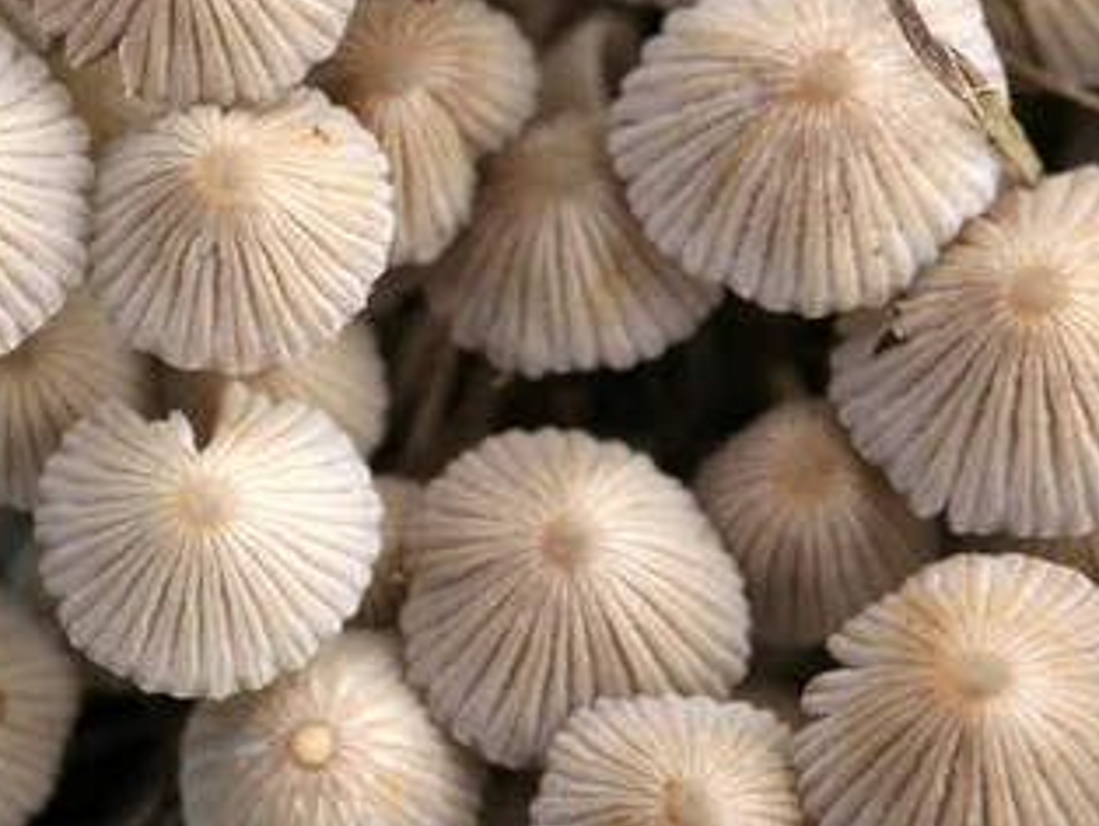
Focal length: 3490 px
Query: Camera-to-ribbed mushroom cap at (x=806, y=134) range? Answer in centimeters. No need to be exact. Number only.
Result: 10
